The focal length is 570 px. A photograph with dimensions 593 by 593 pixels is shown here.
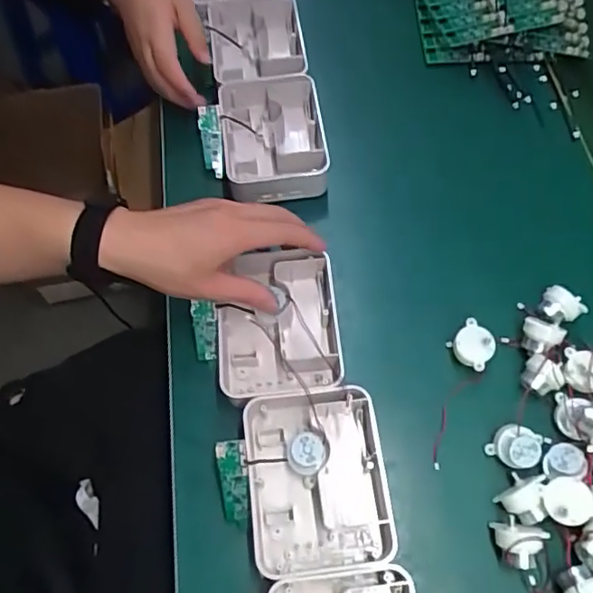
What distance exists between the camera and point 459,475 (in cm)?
46.1

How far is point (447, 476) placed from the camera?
1.527 feet

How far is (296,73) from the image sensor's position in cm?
59.2

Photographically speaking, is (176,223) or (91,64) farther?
(91,64)

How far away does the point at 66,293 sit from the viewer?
1.22 meters

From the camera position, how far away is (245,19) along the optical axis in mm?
657

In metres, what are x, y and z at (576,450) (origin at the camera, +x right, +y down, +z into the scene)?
(0.210, 0.116, 0.428)

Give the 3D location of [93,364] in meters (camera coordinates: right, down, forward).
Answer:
(-0.236, 0.079, 0.664)

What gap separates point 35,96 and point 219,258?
922mm

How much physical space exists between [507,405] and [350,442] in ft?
0.44

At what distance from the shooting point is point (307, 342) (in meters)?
0.51

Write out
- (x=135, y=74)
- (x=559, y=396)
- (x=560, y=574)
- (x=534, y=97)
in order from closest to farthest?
(x=560, y=574) → (x=559, y=396) → (x=534, y=97) → (x=135, y=74)

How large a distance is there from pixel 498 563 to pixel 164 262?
334 millimetres

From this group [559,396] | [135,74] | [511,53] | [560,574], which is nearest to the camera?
[560,574]

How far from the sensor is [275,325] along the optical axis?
0.48 m

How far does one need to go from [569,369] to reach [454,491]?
137 millimetres

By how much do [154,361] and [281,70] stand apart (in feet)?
1.17

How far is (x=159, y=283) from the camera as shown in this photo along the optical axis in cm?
43.0

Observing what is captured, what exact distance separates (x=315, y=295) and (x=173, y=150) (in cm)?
23.0

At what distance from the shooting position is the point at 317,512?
43.7 centimetres

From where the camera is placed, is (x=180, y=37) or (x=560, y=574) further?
(x=180, y=37)

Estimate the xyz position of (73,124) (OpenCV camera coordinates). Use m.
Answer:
(-0.445, -0.344, 1.141)
